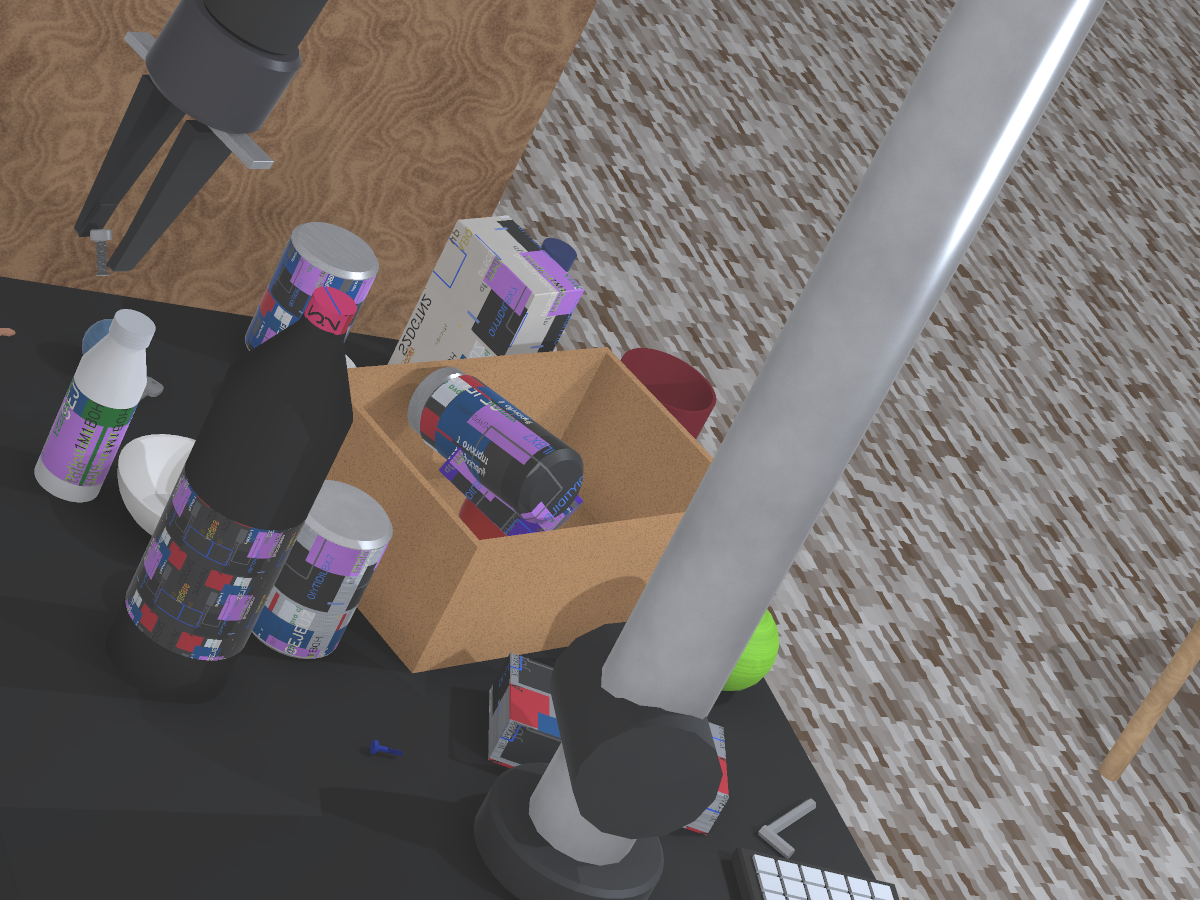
### Depth check: which is nearer the camera, the hex key at (782, 824) or pixel (383, 324)?
hex key at (782, 824)

### Pixel (884, 38) or the bottle at (237, 508), which one's closer?
bottle at (237, 508)

### Quick one: pixel (1053, 561) or the bolt at (101, 239), which is farther out from the camera?
pixel (1053, 561)

### Tell me how far it is between the hex key at (782, 824) and the bolt at (101, 239). (Unit: metres) Just the number.
0.76

### I want to know how far pixel (618, 613) is from the bottle at (237, 508). (Unit: metres) Just the number.
0.44

### Pixel (78, 697) — depth, in metres? Just the number.
2.17

### Which one is closer up, pixel (226, 99) or pixel (571, 373)?
pixel (226, 99)

